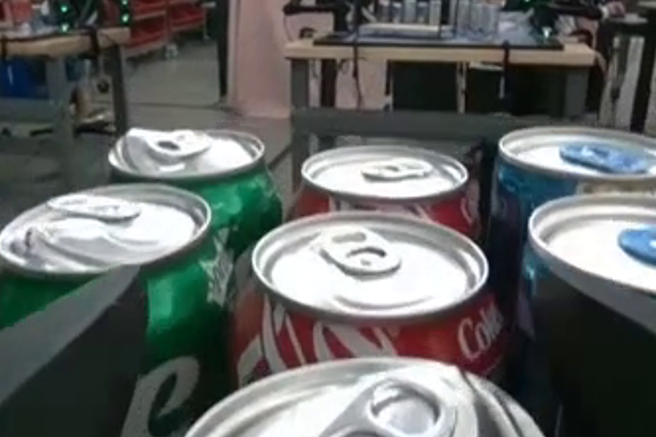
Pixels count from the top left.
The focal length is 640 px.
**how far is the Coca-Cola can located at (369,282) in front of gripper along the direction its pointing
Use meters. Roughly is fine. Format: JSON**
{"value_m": 0.03}

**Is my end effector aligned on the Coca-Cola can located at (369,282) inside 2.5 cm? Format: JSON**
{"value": true}

